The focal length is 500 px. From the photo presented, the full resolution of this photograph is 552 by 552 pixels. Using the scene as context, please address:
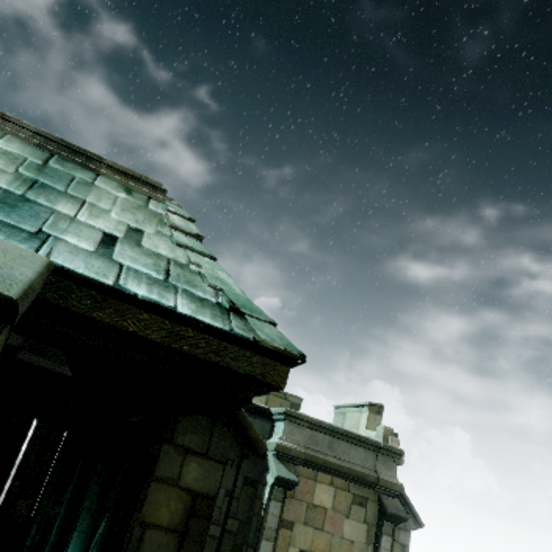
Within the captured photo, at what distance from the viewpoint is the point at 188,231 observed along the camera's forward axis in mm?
4645

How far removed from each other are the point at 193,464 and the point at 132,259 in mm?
2493

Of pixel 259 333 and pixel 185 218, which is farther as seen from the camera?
pixel 185 218

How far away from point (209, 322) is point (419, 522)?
15199 mm

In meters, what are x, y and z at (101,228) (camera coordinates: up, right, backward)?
(0.39, -1.42, -3.94)

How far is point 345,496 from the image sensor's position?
15.5m

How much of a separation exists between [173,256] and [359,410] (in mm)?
15771

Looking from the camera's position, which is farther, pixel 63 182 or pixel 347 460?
pixel 347 460

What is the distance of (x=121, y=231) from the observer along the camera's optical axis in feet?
13.3

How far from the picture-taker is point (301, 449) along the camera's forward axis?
1505cm

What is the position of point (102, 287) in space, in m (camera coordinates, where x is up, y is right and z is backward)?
(-0.07, -1.16, -3.28)

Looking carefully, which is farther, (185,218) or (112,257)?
(185,218)

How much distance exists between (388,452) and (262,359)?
1398cm

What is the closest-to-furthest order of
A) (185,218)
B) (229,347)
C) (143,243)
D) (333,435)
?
(229,347) → (143,243) → (185,218) → (333,435)

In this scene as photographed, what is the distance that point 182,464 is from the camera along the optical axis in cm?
514

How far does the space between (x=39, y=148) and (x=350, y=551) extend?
14.5 metres

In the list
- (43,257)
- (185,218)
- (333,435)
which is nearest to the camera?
(43,257)

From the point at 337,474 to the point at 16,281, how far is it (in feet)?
47.4

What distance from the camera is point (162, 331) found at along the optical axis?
343 cm

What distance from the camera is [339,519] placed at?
15.2 meters

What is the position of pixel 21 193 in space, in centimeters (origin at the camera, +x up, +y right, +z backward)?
(65, -199, -373)

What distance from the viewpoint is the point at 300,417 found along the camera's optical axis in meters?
15.3

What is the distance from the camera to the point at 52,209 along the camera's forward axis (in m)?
3.80
